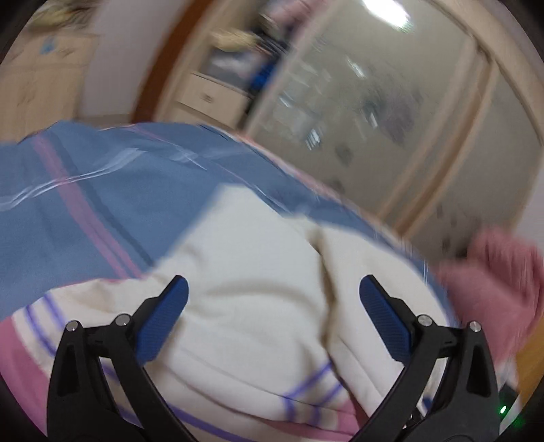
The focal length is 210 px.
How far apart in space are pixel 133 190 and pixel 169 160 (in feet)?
0.351

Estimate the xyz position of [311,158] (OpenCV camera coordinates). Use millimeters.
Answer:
(193, -282, 979)

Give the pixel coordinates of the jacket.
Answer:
[255,272]

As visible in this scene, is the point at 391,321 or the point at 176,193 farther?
the point at 176,193

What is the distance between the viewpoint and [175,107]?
1091 millimetres

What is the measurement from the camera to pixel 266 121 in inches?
37.89

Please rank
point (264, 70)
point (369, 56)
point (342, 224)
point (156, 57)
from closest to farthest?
1. point (342, 224)
2. point (369, 56)
3. point (264, 70)
4. point (156, 57)

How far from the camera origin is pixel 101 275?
0.138 meters

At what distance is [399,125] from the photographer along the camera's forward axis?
80.5cm

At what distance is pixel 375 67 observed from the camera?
2.376ft

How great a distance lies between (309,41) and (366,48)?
287mm

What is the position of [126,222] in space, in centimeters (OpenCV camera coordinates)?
(-17.1, 0.7, 20.2)

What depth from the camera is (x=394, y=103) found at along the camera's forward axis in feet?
2.528

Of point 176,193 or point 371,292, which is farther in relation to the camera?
point 176,193

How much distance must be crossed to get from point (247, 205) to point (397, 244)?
33.90 inches

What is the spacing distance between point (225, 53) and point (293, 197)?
102.6cm

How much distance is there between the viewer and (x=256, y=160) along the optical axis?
68.0 cm

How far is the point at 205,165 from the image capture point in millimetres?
441
